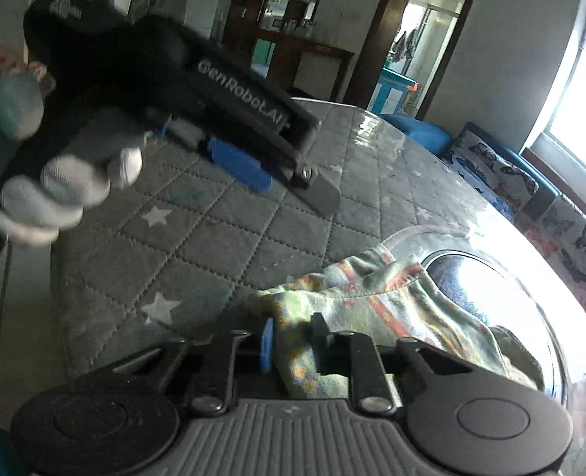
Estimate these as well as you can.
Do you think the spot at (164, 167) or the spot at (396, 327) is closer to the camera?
the spot at (396, 327)
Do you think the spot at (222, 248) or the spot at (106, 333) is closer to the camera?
the spot at (106, 333)
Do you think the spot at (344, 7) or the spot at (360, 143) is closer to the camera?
the spot at (360, 143)
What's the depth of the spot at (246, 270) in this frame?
8.3 inches
